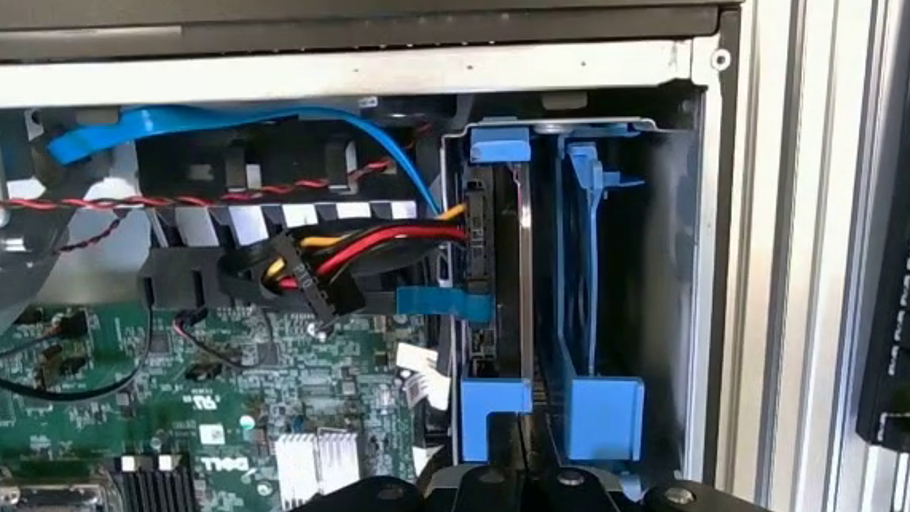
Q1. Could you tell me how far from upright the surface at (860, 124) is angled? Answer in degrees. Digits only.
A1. 90

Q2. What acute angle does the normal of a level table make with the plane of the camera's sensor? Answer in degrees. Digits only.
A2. 79

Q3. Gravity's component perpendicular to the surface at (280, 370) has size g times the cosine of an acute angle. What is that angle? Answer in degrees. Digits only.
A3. 3

